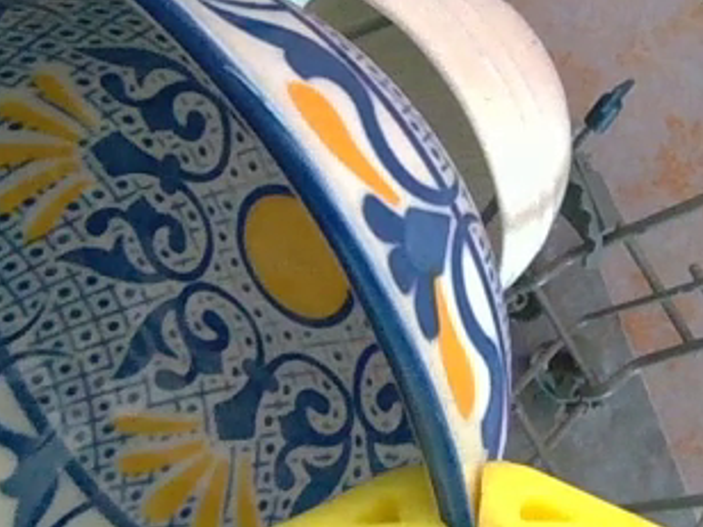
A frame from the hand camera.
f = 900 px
Q1. What's the range from the camera to the blue bowl seen at (126,231)? Answer in millimeters. A rough figure will do.
A1. 159 millimetres

Q2. Less than 420 millimetres between the lens and the cream bowl seen at (466,94)?
A2. yes

Q3. What's the straight distance from the cream bowl seen at (466,94) over to the blue bowl seen at (126,231)? Answer in millimeters. A rough figure will do.
A3. 99 millimetres

Q4. Give me the depth of pixel (112,55). Answer in millimeters. A rough figure will do.
A4. 136 millimetres

Q5. Distance of pixel (683,363) relative to pixel (480,21)? Answer in millimeters. A rough figure will do.
A5. 322 millimetres

